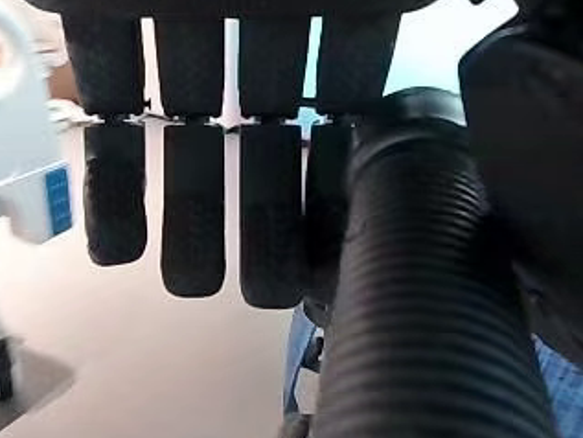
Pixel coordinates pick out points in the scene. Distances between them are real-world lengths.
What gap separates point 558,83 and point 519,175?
0.038 feet

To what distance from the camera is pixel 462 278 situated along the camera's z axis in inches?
2.64

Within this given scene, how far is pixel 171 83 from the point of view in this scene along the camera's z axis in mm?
117

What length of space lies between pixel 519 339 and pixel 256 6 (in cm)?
5.3

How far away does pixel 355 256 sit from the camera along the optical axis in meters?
0.07

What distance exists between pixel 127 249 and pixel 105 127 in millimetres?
30

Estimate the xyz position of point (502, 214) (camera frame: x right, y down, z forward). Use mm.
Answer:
(27, -1, 74)

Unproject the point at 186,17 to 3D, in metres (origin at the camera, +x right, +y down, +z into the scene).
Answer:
(-0.016, -0.030, 0.082)

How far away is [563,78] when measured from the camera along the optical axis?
61 millimetres

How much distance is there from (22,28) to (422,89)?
0.68 meters

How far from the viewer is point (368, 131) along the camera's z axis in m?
0.10

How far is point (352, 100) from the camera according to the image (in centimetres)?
11.4

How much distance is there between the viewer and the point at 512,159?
0.225 feet

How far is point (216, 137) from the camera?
0.417ft

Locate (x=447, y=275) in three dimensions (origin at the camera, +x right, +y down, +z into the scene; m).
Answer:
(0.018, 0.007, 0.067)

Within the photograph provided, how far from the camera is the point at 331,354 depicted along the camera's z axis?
0.06 meters
